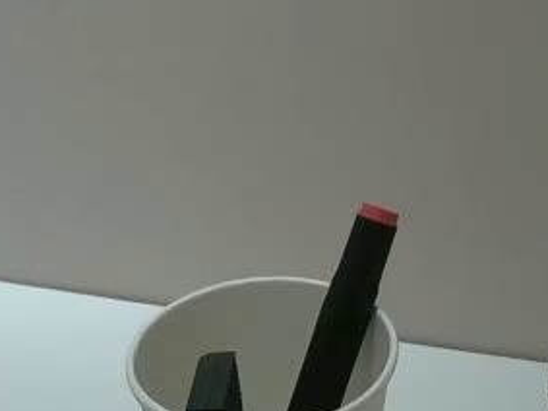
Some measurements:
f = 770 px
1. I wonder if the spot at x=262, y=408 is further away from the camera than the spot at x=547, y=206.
nope
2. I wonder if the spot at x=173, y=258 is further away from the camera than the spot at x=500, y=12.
yep
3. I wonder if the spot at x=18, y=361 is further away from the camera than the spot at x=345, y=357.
yep
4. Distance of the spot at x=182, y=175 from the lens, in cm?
46.4
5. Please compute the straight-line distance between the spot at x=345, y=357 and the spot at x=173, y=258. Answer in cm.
23.5
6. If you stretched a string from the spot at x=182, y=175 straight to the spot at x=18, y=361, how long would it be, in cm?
14.0
